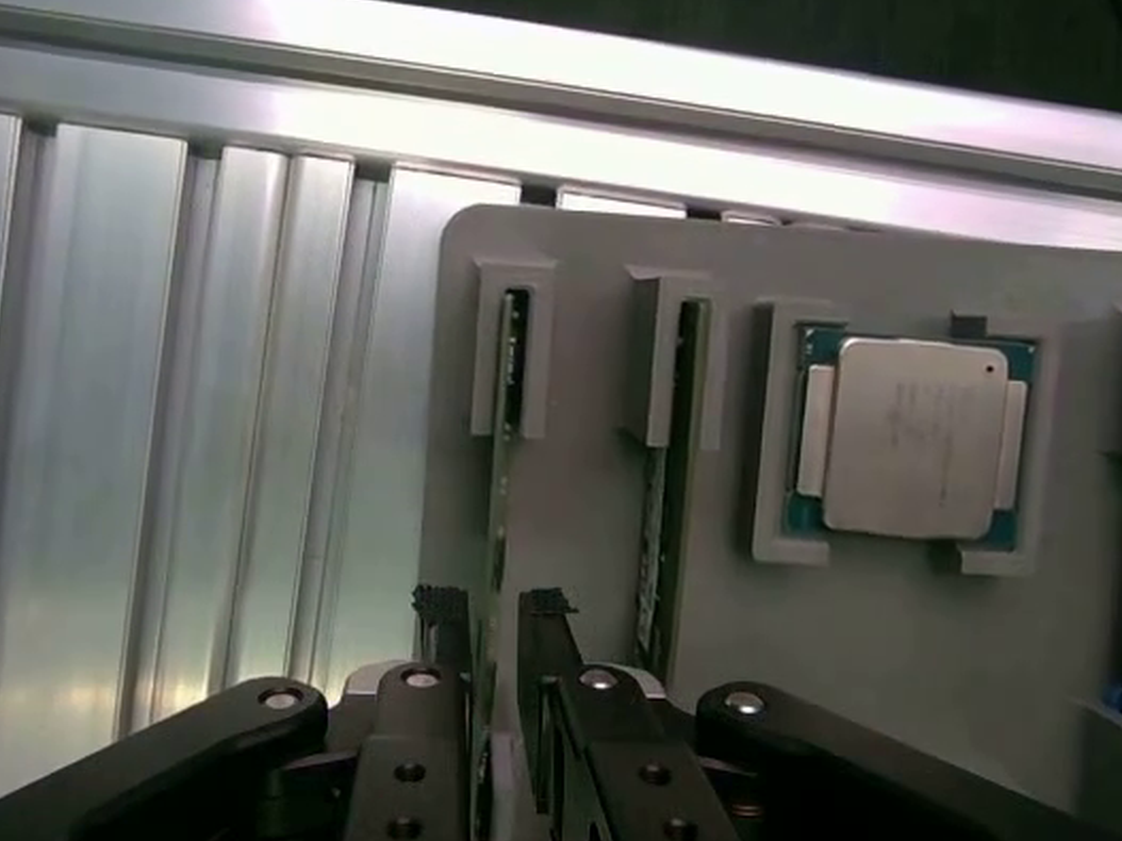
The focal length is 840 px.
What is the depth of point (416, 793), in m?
0.08
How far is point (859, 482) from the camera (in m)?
0.18
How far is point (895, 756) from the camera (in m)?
0.09
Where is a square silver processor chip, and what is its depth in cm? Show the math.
Location: (916, 431)
Edges: (905, 537), (925, 340)
Apparent span = √((925 - 905)² + (537 - 340)²) = 198 px
Physical span ≈ 4.3 cm
Distance from the camera = focal length · physical span / apparent span = 840 · 4.3 / 198 = 18.2 cm
